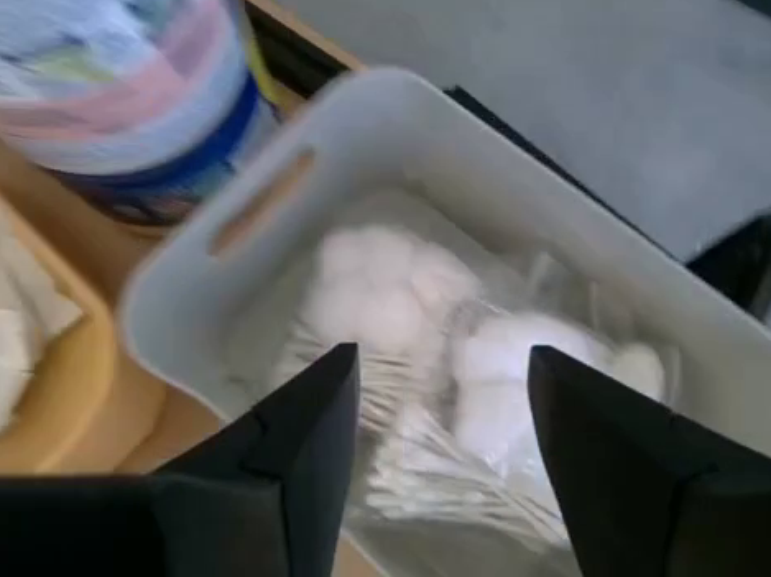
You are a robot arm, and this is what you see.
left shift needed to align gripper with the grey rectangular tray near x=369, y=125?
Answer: Yes.
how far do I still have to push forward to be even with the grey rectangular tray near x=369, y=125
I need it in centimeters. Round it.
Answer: 13
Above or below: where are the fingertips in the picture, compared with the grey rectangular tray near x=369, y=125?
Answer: Below.
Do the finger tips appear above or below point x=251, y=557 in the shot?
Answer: Above.
